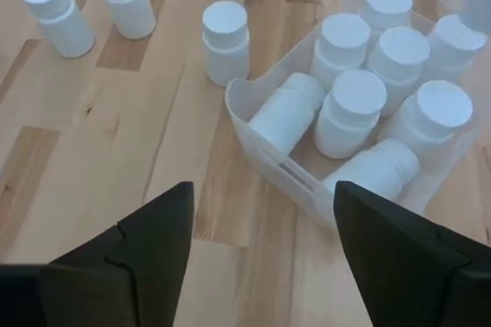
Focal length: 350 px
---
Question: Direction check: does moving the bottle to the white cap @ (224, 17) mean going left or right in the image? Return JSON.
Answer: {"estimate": "right"}

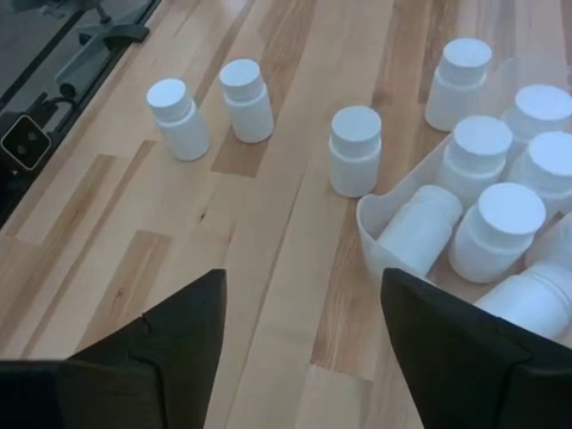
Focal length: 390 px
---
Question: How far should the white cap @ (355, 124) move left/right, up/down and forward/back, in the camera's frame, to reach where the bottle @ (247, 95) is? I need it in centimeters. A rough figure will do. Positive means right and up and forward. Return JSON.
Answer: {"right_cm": -8, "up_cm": 4, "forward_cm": 5}

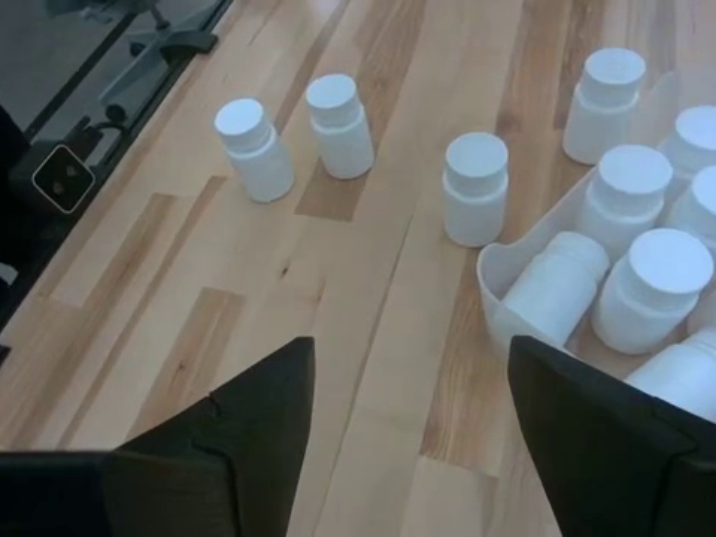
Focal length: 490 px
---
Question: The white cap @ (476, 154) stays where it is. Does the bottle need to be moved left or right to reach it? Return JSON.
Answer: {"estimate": "right"}

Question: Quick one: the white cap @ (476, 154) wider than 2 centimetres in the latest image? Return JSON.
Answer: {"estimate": true}

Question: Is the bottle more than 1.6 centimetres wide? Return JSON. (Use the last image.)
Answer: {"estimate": true}

